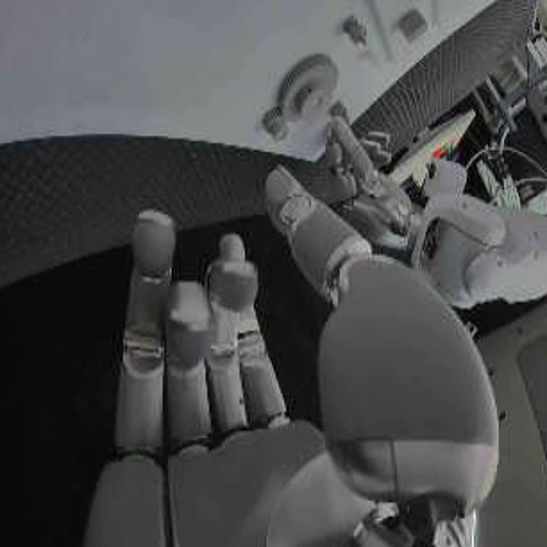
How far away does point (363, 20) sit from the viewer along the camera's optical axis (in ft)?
0.496

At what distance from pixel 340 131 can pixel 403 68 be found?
11.6 cm

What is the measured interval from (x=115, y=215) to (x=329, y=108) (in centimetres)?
24.2

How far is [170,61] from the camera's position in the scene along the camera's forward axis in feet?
0.375

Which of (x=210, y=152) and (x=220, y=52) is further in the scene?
(x=210, y=152)

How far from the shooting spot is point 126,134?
0.138 meters

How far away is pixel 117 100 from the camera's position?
113mm

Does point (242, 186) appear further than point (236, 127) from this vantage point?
Yes

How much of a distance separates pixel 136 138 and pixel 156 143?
0.018 metres

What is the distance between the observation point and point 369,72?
0.724 ft

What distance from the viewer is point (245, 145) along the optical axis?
0.230m

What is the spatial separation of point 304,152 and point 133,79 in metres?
0.247

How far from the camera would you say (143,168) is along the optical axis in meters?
0.175

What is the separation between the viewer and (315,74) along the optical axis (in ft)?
0.567

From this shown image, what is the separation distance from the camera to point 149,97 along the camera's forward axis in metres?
0.126

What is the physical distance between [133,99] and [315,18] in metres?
0.130

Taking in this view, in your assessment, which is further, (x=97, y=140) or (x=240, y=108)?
(x=240, y=108)

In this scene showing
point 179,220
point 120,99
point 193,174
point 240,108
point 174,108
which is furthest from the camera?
point 179,220

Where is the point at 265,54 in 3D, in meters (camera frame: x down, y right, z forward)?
(-0.125, -0.008, 0.146)

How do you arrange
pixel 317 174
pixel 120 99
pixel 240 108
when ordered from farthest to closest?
pixel 317 174 → pixel 240 108 → pixel 120 99

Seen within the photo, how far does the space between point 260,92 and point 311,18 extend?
6.2cm

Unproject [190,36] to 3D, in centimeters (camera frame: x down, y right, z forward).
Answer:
(-10.7, -4.8, 10.8)

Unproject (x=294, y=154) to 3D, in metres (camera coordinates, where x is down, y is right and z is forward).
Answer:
(-0.125, 0.026, 0.302)
